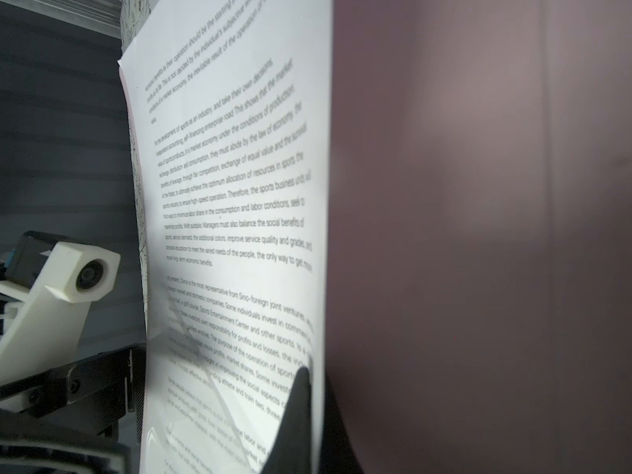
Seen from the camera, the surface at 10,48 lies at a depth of 41.4 centimetres.
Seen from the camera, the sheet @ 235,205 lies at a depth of 12.3 centimetres.
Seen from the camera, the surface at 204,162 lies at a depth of 13.8 centimetres.
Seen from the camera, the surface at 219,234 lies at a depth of 13.4 centimetres.
